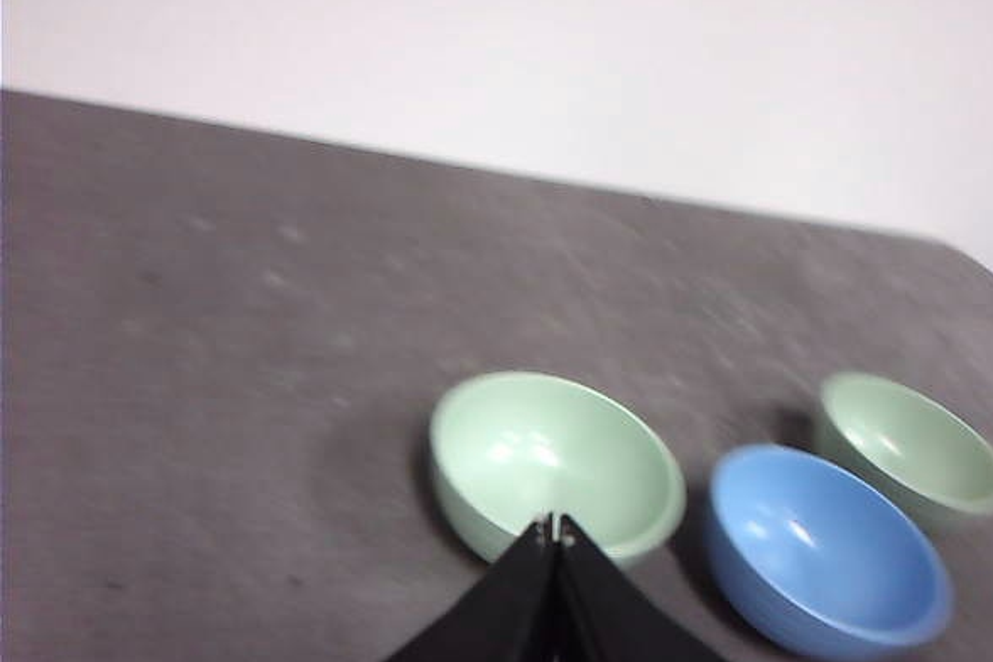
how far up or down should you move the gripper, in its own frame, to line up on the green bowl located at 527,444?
12.3cm down
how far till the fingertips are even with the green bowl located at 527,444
30.5cm
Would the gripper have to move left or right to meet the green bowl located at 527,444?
left
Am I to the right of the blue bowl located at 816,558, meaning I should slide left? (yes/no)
no
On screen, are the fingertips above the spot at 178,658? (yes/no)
yes
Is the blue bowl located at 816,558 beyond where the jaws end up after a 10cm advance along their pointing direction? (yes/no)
yes
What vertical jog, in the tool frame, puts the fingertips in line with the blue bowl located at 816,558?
19.6cm down
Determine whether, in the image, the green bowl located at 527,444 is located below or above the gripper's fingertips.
above
